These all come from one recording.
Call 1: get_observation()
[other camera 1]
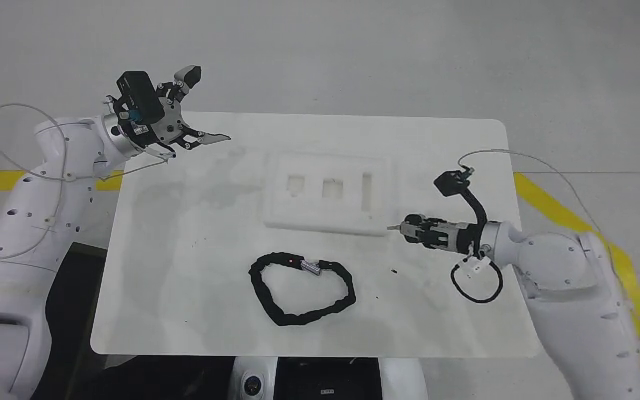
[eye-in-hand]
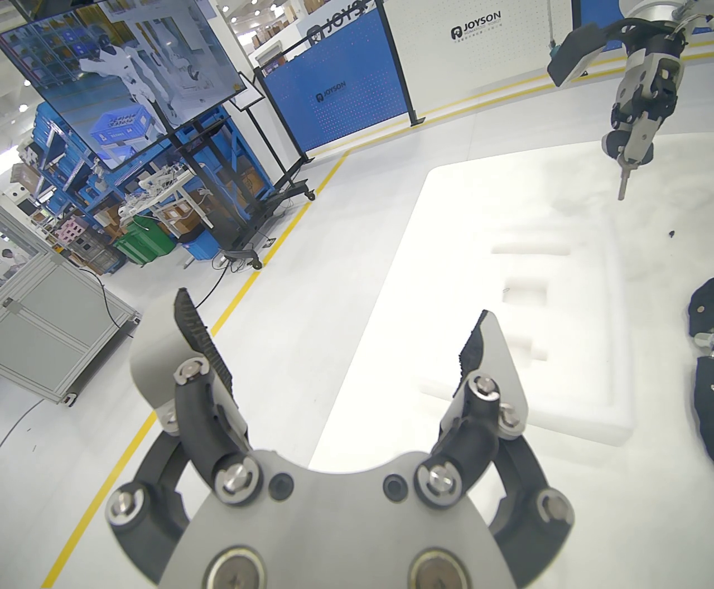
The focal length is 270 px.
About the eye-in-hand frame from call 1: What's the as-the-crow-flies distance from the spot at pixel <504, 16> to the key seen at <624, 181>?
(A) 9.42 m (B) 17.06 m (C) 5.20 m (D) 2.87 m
D
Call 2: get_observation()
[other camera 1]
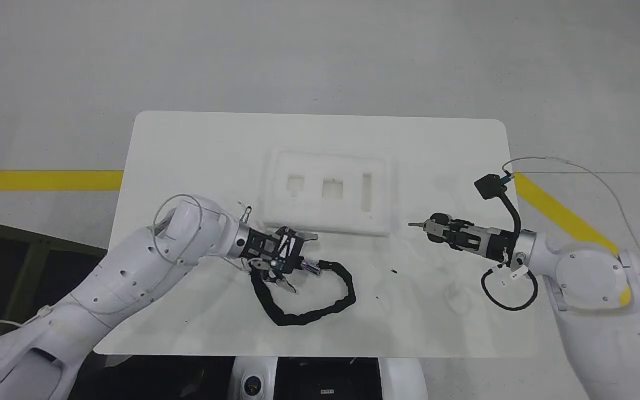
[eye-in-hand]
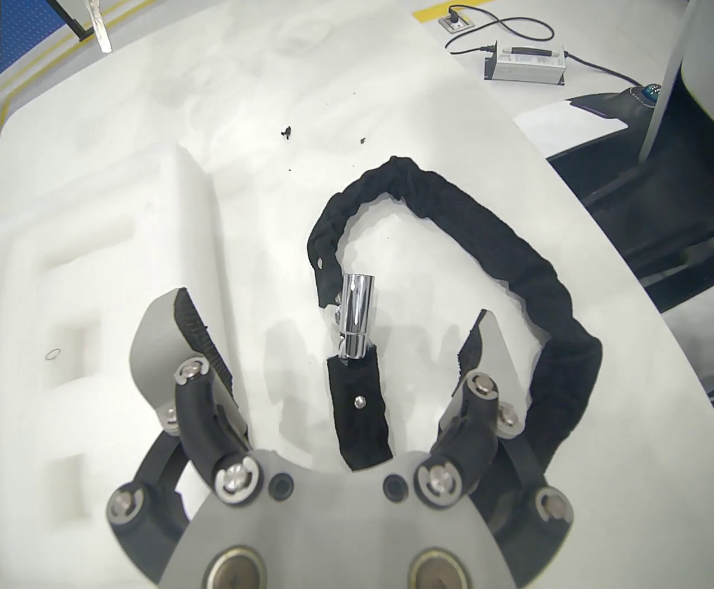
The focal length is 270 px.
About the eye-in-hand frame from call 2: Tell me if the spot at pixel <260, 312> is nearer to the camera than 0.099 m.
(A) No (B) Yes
A
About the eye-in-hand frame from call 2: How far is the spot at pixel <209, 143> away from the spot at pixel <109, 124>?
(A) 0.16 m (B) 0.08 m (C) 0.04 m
A
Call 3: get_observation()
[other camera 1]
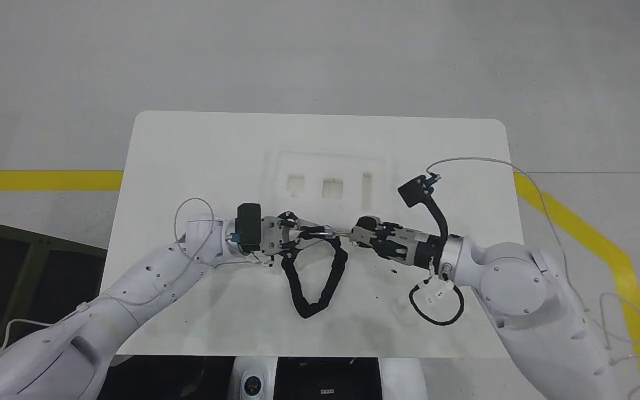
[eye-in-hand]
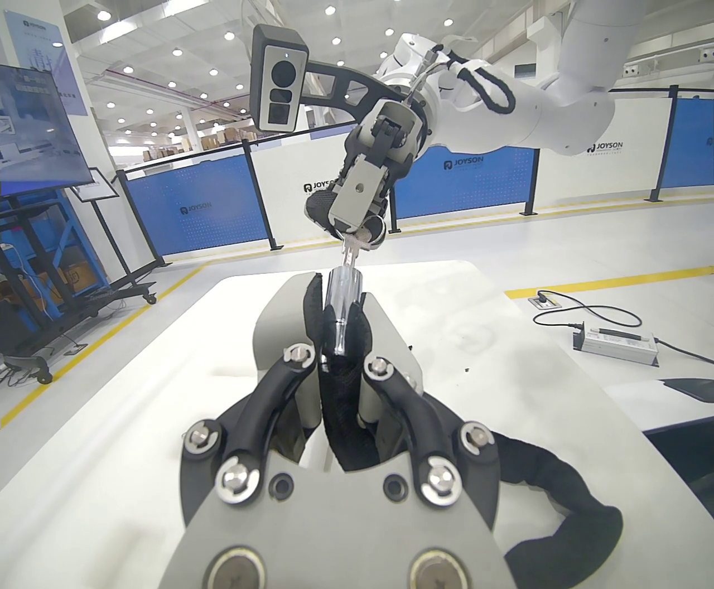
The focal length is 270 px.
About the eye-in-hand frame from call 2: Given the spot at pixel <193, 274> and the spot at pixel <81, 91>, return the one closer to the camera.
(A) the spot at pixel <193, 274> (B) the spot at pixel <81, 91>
A
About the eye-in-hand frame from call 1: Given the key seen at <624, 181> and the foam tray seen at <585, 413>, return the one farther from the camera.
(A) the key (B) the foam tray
A
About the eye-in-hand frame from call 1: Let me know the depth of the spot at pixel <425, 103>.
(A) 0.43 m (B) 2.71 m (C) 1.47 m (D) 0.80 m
B
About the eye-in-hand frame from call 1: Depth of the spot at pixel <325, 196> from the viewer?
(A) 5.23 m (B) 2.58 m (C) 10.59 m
B
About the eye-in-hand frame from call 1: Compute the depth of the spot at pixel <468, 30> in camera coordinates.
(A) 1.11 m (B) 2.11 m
B
